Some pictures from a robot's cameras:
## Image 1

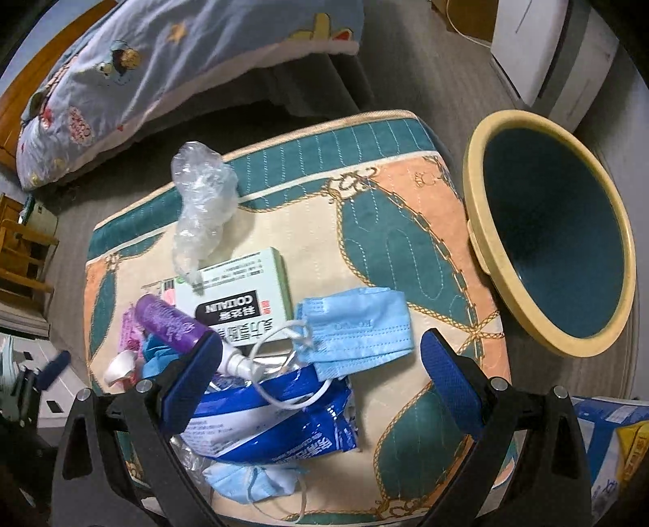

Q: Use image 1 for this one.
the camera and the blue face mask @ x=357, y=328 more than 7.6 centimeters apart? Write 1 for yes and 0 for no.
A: 1
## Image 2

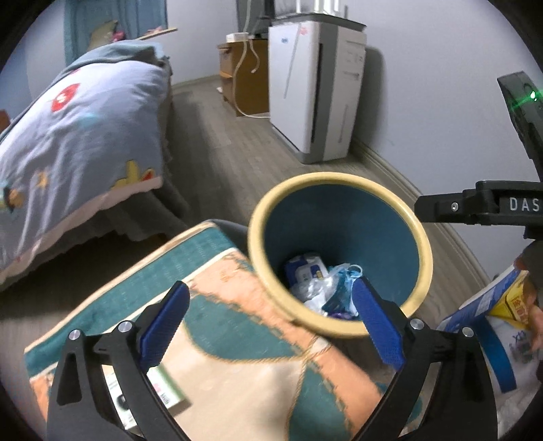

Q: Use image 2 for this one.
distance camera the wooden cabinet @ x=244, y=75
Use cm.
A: 97 centimeters
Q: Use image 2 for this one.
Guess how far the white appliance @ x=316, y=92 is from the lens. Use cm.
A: 60 centimeters
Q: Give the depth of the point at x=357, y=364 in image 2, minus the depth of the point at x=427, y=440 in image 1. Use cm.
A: 21 centimeters
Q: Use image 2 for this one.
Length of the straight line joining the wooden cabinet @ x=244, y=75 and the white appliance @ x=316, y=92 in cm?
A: 64 centimeters
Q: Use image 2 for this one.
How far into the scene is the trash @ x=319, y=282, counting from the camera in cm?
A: 36 centimeters
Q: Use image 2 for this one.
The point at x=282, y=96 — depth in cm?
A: 77 centimeters
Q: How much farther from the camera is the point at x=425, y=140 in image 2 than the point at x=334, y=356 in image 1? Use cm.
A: 38 centimeters
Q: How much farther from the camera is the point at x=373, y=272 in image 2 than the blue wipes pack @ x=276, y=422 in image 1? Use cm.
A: 25 centimeters
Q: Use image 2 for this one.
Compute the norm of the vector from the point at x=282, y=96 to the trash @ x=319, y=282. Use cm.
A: 77 centimeters
